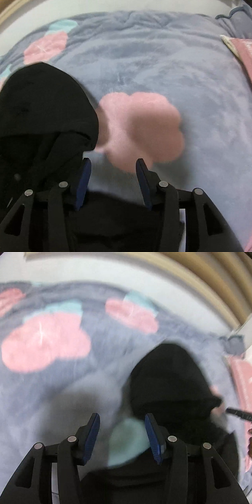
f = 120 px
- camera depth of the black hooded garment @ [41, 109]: 14 cm
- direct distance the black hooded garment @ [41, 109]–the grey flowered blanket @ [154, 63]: 22 cm
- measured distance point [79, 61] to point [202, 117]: 28 cm
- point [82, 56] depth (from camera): 25 cm
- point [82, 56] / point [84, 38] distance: 9 cm
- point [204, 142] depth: 16 cm
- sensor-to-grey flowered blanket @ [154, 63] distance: 22 cm
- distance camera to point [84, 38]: 27 cm
